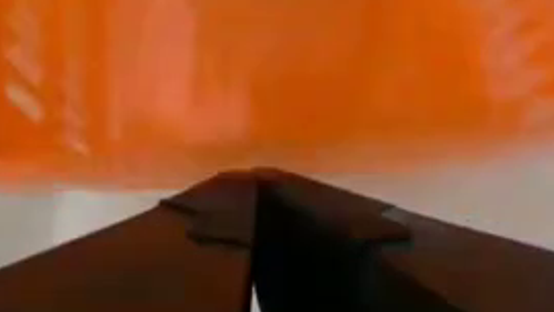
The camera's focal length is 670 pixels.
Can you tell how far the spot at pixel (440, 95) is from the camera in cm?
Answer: 16.8 centimetres.
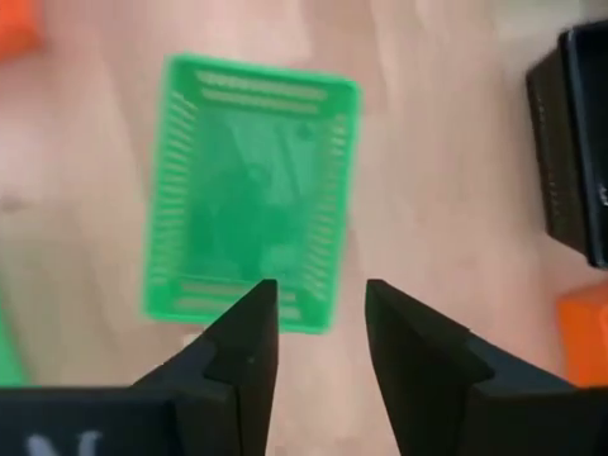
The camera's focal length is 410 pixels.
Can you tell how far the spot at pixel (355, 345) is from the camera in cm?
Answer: 30.6 centimetres.
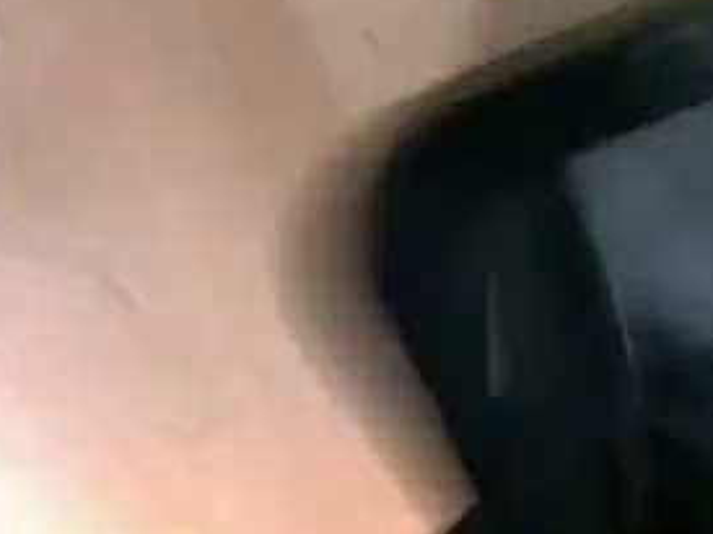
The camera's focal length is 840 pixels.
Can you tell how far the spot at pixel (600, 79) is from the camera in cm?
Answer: 8.8 centimetres.
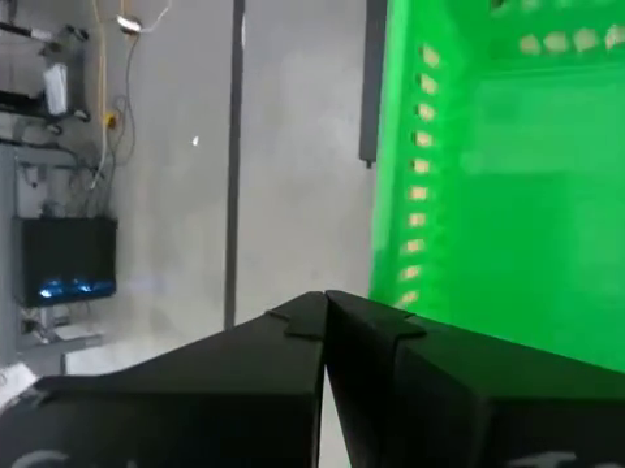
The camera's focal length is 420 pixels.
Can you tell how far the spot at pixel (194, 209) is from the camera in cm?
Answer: 168.1 centimetres.
